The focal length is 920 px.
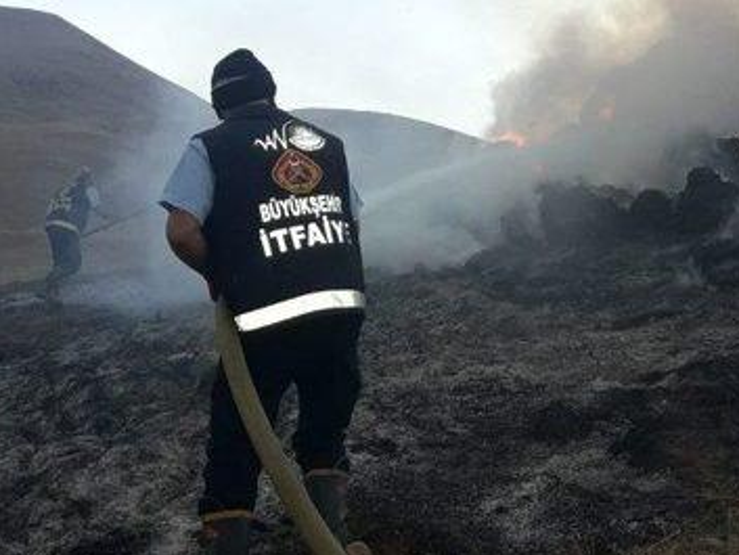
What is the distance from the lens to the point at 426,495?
4.45 meters

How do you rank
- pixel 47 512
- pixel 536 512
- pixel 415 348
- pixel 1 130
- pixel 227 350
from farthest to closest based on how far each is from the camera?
1. pixel 1 130
2. pixel 415 348
3. pixel 47 512
4. pixel 536 512
5. pixel 227 350

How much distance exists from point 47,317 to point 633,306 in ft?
23.1

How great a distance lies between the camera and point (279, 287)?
11.2ft

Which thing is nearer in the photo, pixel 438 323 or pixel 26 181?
pixel 438 323

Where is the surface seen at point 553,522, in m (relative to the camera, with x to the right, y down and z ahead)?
(0.80, 1.06, 3.92)

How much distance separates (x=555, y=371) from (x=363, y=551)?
286 cm

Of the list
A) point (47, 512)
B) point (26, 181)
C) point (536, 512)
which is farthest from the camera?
point (26, 181)

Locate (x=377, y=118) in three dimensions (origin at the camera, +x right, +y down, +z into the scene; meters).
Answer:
(0.51, -8.85, 50.97)

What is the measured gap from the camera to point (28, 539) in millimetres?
4790

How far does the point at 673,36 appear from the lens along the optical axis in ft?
47.8

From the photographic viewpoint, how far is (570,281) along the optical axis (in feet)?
28.8

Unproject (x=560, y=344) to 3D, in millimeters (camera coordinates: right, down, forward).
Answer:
(1452, 512, 6876)

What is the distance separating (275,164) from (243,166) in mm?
122

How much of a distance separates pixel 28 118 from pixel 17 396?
1917 inches

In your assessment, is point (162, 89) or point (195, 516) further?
point (162, 89)

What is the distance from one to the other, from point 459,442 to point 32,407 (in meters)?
3.72

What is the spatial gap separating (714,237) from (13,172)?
99.7ft

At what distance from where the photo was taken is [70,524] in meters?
4.85

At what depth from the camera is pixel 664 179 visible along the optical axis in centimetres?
1196

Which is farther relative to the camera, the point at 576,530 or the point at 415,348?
the point at 415,348

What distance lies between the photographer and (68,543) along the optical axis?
4577 millimetres

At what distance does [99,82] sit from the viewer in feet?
204
